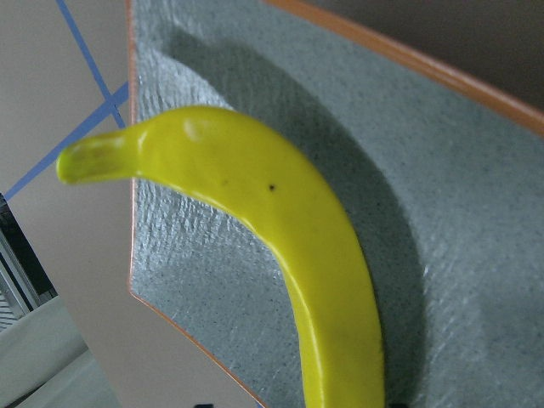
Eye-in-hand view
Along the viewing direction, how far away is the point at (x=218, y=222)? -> Approx. 222 mm
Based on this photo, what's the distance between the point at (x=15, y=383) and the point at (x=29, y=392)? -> Approx. 46 mm
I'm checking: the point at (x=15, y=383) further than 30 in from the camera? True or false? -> True
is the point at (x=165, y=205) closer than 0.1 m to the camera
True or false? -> False
